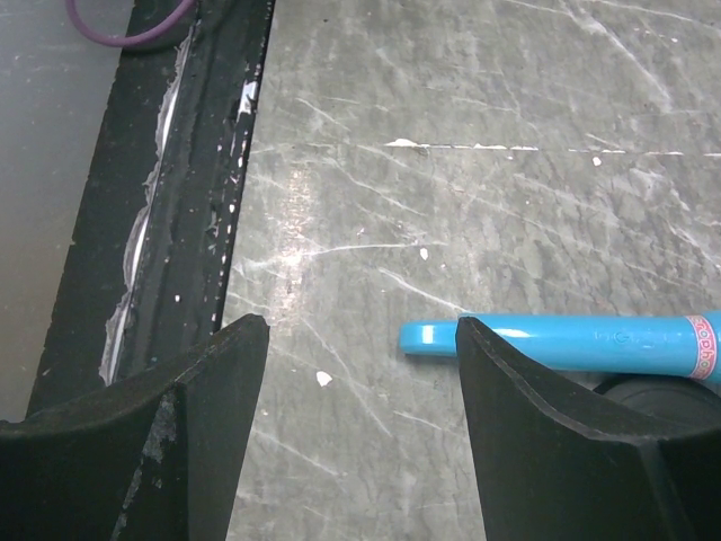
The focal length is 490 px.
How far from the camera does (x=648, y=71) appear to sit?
1.189ft

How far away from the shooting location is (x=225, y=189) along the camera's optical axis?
0.362 metres

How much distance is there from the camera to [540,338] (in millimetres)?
280

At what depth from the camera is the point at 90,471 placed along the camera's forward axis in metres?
0.063

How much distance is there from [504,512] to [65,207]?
37.7cm

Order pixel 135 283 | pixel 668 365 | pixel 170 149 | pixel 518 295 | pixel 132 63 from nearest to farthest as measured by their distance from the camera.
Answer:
pixel 668 365 < pixel 518 295 < pixel 135 283 < pixel 170 149 < pixel 132 63

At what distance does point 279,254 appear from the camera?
344 mm

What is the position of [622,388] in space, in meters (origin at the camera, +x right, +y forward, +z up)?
(0.155, 0.283, -0.070)

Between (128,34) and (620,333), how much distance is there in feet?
1.431

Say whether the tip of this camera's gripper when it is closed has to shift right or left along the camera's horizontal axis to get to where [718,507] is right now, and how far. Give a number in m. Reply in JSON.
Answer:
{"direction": "right", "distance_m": 0.031}

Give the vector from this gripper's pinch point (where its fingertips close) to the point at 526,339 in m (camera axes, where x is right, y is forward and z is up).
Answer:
(0.097, 0.132, -0.022)

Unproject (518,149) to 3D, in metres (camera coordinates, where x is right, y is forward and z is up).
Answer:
(0.115, 0.352, 0.088)

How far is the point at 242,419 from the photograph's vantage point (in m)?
0.130

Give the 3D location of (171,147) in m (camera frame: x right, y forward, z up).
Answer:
(-0.143, 0.374, 0.094)

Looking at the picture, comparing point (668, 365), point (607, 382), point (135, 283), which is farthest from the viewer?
point (135, 283)

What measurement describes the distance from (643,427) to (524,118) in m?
0.334

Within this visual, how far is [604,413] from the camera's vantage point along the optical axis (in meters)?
0.076

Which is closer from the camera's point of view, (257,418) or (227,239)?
(257,418)

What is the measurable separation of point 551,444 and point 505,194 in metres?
0.295

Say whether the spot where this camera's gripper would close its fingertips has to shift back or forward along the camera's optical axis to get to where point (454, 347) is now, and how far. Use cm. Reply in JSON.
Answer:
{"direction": "forward", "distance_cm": 14.0}

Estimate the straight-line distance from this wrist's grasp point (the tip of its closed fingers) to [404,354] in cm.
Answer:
17.2

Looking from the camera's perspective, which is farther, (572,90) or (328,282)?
(572,90)

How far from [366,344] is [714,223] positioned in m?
0.250

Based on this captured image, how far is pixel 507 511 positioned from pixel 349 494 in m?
0.222

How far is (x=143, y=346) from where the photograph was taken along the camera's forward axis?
33.0 cm

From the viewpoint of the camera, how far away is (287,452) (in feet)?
0.995

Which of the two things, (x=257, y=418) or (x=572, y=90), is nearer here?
(x=257, y=418)
